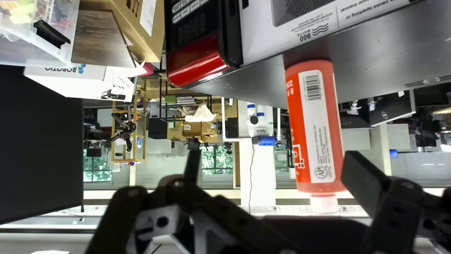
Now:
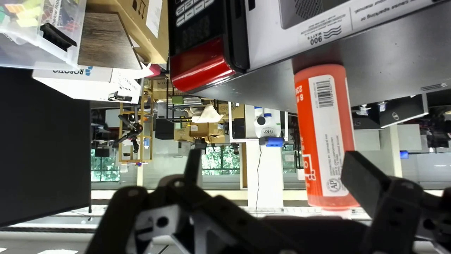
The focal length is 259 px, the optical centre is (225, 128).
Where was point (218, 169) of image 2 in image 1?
[212, 168]
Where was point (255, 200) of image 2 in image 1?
[248, 199]
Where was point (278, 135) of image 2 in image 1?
[271, 134]
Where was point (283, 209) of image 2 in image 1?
[275, 208]
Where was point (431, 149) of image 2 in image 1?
[419, 148]
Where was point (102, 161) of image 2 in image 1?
[93, 161]
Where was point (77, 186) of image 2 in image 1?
[70, 186]
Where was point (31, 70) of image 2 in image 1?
[23, 68]
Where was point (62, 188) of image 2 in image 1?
[54, 187]
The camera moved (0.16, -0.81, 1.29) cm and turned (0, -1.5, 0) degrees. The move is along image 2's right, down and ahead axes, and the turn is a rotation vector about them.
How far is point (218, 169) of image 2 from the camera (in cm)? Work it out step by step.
In image 1: (212, 168)
Lens distortion: small
With the camera's turn undone = (212, 168) rotated by (0, 1.5, 0) degrees = (219, 168)
Shift in x = 219 - 218 = 1 px, too small to triangulate
Estimated depth ≈ 469.8 cm
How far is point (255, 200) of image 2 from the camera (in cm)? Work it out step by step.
In image 1: (248, 199)
Lens distortion: small
With the camera's turn undone = (248, 199) rotated by (0, 1.5, 0) degrees = (255, 199)
Shift in y = 199 - 200 = -1 px, too small to triangulate
Estimated depth ≈ 383.2 cm
